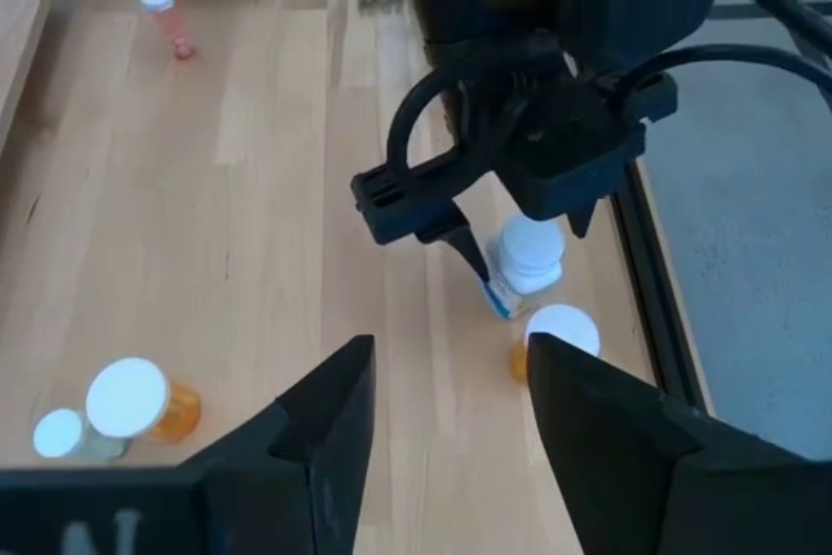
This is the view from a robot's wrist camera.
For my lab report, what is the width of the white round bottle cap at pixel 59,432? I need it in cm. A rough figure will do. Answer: 3 cm
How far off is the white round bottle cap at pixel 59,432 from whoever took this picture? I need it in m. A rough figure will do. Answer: 0.28 m
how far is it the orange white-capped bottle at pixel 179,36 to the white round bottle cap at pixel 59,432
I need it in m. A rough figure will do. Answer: 0.36 m
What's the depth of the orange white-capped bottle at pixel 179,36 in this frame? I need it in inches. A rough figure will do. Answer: 18 in
